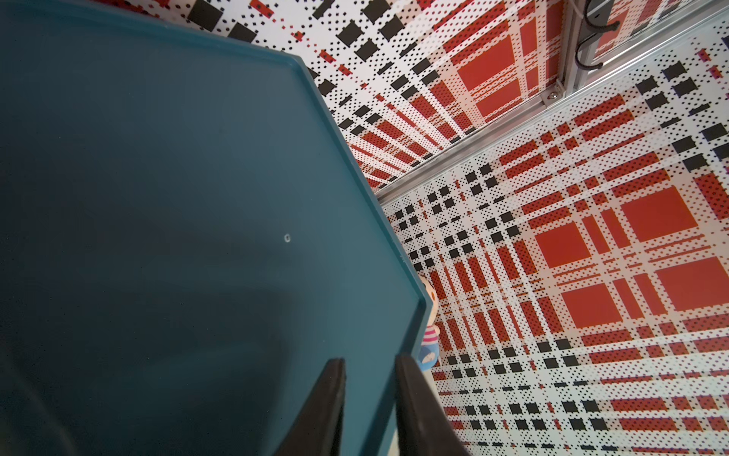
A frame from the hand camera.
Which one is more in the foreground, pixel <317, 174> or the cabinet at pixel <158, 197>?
That would be the cabinet at pixel <158, 197>.
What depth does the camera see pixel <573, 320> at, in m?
It's roughly 0.493 m from the lens.
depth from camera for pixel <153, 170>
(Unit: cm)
9.2 cm from the camera.
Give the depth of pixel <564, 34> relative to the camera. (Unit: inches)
Estimated at 13.6 in.
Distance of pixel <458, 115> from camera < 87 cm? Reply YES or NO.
YES
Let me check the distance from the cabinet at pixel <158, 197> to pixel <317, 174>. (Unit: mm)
Straight line: 83 mm.
